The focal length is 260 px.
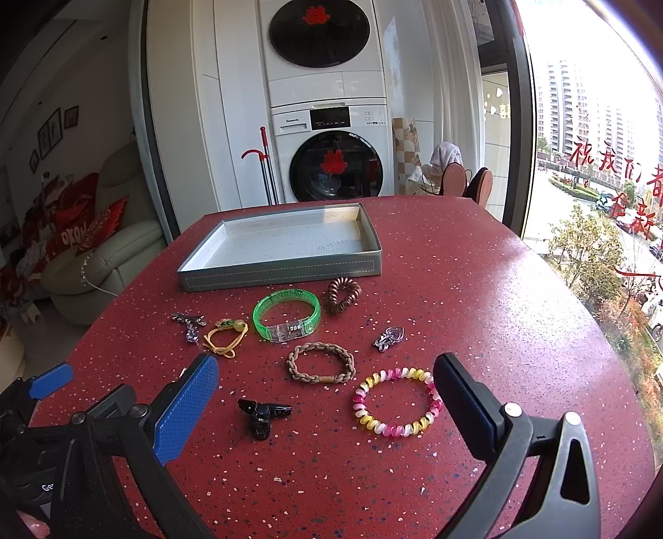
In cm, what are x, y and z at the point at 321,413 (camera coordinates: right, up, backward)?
(-0.2, -10.3, -18.3)

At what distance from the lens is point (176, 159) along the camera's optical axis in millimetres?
943

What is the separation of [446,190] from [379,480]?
99.3 centimetres

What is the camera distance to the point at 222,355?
9.59 inches

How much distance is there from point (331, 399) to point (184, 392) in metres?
0.14

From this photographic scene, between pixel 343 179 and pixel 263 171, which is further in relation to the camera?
pixel 343 179

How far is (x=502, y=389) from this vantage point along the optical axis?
16.9 cm

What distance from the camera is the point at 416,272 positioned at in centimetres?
33.1

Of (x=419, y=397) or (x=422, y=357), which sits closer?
(x=419, y=397)

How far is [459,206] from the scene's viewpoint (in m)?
0.54

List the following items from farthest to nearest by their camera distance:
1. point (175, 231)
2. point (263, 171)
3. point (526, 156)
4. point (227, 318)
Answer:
1. point (175, 231)
2. point (263, 171)
3. point (526, 156)
4. point (227, 318)

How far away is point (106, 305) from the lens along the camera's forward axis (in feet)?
2.85

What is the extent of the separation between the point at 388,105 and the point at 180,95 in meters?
1.01

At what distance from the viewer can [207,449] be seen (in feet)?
0.51

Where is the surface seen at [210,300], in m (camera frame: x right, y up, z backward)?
(-0.157, -0.024, -0.327)

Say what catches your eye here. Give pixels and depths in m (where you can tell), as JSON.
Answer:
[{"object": "pink-yellow coil bracelet", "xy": [395, 401]}, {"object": "empty grey tray", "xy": [281, 272], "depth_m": 0.329}, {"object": "braided bracelet", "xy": [321, 363]}, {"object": "green bangle", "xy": [286, 314]}, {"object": "brown coil tie", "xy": [343, 293]}, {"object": "silver charm", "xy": [388, 338], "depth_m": 0.236}]

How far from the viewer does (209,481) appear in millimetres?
133

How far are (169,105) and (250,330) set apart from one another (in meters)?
1.18
